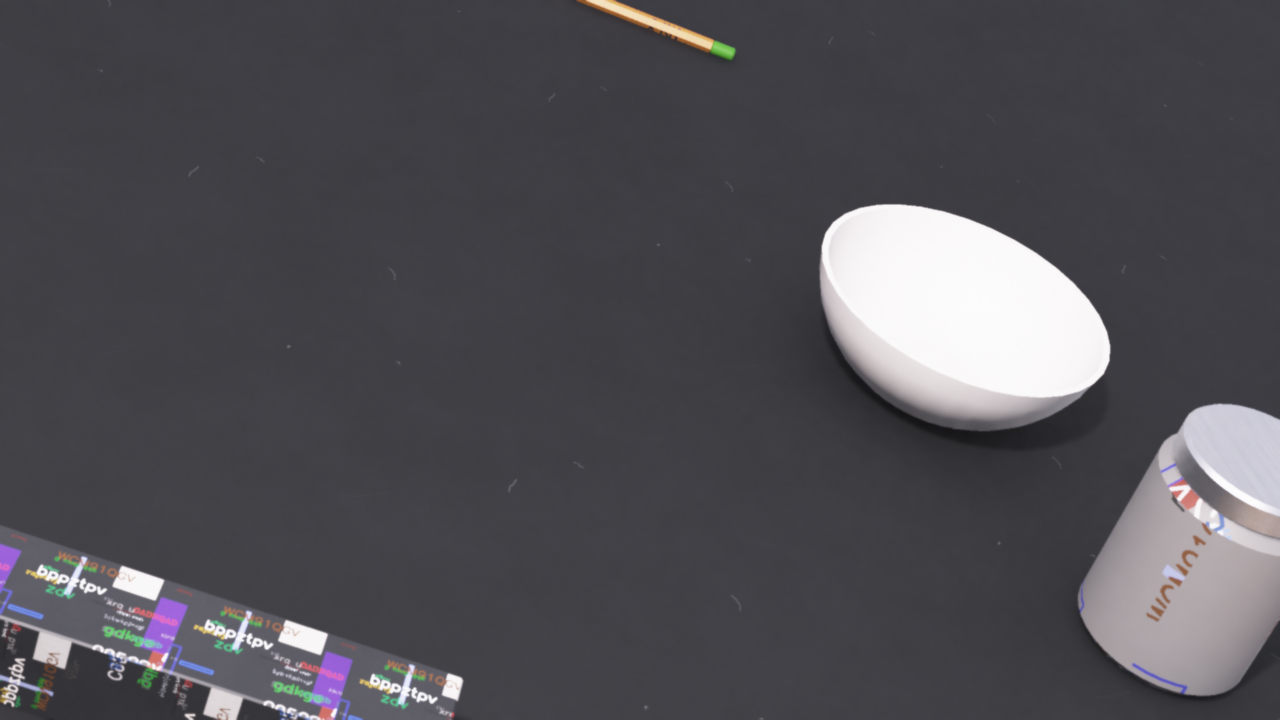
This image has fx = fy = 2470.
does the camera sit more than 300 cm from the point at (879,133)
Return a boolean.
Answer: False
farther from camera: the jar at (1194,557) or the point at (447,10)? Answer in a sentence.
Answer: The farther one is the point at (447,10).
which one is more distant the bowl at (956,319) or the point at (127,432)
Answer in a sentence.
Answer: The bowl at (956,319) is further away.
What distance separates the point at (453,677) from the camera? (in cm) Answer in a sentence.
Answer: The camera is 90.4 cm from the point at (453,677).
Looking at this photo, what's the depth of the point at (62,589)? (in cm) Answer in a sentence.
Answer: I'd say 87.5 cm.
